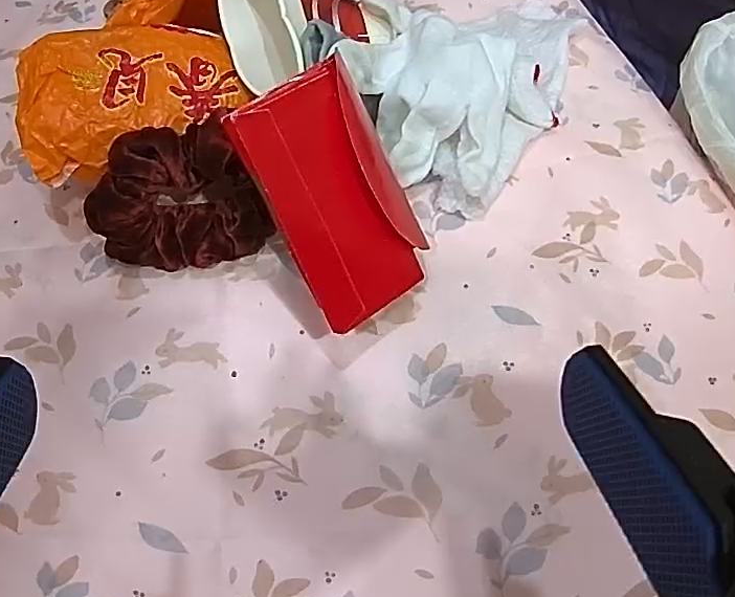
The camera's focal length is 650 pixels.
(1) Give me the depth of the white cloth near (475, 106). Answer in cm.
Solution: 28.9
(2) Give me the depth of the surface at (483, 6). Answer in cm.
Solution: 39.3
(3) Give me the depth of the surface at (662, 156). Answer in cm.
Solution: 31.4
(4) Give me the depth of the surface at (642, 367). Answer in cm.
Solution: 25.5
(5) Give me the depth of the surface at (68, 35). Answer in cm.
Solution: 26.6
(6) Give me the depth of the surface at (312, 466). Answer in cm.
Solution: 23.2
